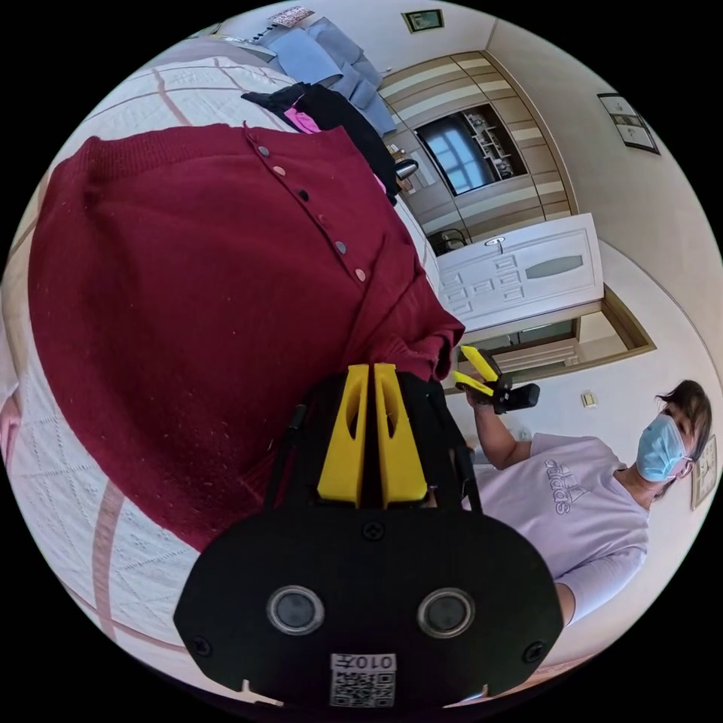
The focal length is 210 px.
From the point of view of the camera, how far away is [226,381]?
0.11 meters

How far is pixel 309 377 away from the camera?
166mm

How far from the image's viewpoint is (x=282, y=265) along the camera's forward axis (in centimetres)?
15.8

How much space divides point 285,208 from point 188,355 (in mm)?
172

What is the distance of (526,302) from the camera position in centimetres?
169.8

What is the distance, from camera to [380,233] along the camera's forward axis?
0.34m

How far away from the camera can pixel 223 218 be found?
0.380ft

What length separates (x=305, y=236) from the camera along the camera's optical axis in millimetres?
187

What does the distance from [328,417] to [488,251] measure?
2.20 metres

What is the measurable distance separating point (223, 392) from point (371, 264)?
26.0 centimetres

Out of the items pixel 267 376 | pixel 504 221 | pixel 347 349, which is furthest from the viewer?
pixel 504 221

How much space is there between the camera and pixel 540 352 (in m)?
2.61

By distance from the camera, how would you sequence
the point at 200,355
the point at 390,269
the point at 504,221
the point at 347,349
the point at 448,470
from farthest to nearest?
the point at 504,221
the point at 390,269
the point at 347,349
the point at 200,355
the point at 448,470

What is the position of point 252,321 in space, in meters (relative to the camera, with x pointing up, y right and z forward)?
(0.033, -0.078, 0.133)

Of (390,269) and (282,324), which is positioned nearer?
(282,324)

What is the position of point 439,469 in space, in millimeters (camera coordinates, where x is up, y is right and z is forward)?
(-36, 27, 67)

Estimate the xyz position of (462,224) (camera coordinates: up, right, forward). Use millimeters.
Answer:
(2274, 1540, 2640)

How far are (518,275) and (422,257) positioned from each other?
1.76 m

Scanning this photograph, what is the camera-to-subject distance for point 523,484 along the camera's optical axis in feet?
1.09

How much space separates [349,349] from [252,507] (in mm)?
157

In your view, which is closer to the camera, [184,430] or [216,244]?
[184,430]

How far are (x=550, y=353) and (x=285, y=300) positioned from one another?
372.5 cm
